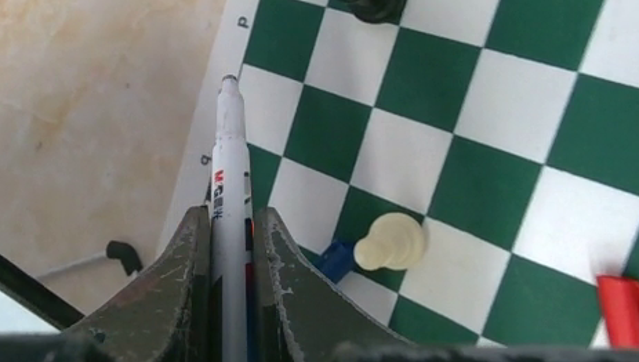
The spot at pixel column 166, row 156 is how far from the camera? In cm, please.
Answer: 32.6 cm
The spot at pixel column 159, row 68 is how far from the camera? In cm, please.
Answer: 32.5 cm
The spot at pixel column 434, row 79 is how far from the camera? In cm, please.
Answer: 25.9 cm
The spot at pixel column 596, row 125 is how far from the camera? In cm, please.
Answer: 23.4 cm
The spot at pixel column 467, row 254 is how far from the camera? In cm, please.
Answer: 25.8 cm
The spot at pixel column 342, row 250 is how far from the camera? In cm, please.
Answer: 28.0 cm
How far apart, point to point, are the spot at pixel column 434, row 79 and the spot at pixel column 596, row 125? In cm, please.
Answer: 6.4 cm
